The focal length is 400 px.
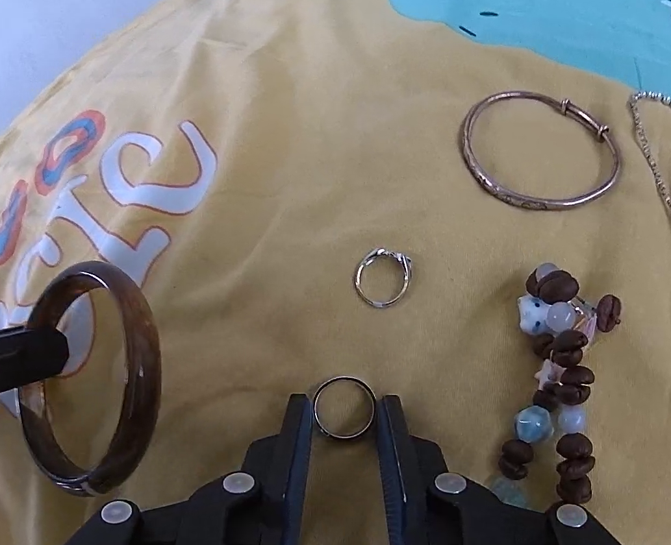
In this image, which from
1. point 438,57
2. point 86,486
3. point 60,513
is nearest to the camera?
point 86,486

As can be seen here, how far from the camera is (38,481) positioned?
0.109m

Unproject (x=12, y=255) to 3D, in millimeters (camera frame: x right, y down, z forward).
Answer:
(-215, -17, 202)

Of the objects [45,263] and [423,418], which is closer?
[423,418]

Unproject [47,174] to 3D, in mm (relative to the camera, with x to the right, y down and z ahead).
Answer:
(-224, -82, 248)

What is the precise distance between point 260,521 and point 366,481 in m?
0.046

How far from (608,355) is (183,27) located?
0.430 metres

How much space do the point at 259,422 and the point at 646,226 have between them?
0.156 meters

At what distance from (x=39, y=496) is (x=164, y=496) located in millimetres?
59

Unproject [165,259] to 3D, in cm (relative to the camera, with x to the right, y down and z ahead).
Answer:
(-7.4, -0.6, 16.5)

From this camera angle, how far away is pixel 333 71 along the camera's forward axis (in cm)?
20.8

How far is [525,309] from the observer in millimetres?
114

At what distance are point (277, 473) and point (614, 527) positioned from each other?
9.5 centimetres

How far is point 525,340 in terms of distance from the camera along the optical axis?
11.2 cm

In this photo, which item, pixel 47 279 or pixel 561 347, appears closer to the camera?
pixel 561 347

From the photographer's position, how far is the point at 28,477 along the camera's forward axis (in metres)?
0.110

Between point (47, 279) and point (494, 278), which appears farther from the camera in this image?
point (47, 279)

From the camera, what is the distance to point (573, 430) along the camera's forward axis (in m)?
0.083

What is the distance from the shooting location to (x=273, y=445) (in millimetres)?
93

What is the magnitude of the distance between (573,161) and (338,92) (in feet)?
0.397

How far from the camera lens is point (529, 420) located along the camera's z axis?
0.315 ft

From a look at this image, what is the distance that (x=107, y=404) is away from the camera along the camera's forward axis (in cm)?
13.4

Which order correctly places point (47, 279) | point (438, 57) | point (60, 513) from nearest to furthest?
point (60, 513), point (47, 279), point (438, 57)
